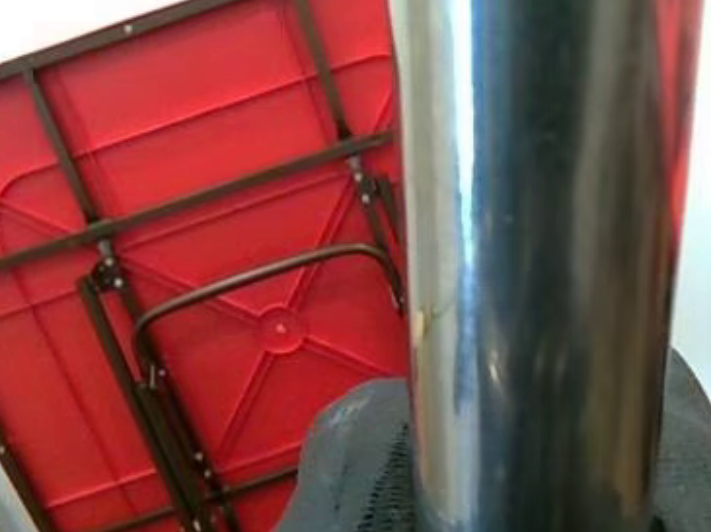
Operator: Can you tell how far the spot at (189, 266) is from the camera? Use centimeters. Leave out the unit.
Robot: 107.9
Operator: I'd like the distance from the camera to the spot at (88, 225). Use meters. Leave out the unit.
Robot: 1.058
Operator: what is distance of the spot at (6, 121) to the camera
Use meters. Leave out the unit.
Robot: 1.031
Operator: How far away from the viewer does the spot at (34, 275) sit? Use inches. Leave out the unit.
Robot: 42.3
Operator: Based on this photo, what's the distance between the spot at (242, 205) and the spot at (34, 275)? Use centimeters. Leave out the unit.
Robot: 29.1
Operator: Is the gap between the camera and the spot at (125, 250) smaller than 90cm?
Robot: No
